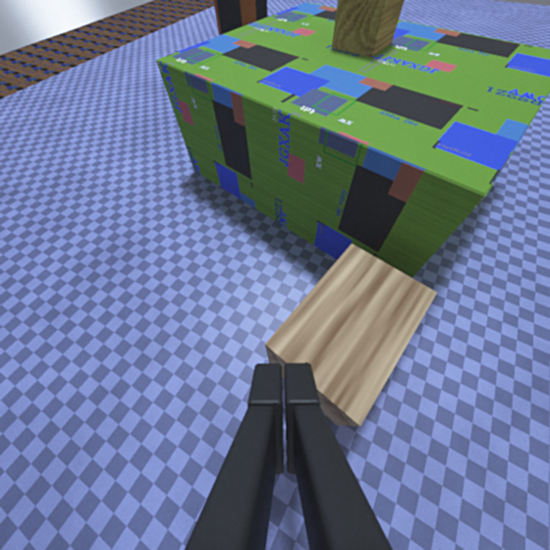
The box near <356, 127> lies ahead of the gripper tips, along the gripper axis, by 0.052 meters.
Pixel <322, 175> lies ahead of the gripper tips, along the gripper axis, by 0.071 meters.
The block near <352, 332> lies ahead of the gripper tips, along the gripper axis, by 0.026 meters.
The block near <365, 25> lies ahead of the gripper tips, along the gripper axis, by 0.102 meters.
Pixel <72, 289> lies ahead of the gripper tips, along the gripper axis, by 0.096 meters.
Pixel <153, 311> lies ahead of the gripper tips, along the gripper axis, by 0.084 meters.
